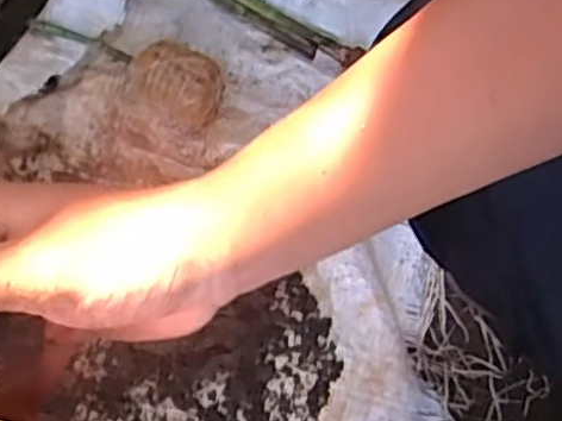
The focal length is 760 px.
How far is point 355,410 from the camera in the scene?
2.380ft

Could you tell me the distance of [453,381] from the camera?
2.429ft

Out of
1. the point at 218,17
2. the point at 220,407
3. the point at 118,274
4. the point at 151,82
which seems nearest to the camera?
the point at 118,274

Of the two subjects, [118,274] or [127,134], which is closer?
[118,274]

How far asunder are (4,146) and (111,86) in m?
0.131

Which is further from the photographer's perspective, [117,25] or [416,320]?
[117,25]

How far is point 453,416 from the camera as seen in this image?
2.390 ft

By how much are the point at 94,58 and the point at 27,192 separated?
60.6 centimetres

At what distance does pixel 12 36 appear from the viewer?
2.958 ft

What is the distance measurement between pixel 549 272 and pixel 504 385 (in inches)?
12.00

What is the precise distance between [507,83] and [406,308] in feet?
1.546

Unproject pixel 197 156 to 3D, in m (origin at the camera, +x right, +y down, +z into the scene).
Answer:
(-0.093, -0.061, 0.856)

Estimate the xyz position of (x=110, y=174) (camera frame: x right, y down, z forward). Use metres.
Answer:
(-0.187, -0.040, 0.847)

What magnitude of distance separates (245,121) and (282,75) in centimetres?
7.9

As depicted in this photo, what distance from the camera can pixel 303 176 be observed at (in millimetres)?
311

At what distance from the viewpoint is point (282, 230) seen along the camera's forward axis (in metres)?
0.308

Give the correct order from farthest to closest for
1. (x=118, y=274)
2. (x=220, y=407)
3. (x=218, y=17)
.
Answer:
1. (x=218, y=17)
2. (x=220, y=407)
3. (x=118, y=274)

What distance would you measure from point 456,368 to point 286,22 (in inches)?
17.19

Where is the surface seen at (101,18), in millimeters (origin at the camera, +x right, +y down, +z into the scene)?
(-207, -223, 882)

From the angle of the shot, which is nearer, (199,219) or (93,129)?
(199,219)

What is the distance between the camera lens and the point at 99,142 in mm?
844

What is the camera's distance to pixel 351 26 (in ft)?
2.901

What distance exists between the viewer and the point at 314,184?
31.0 centimetres
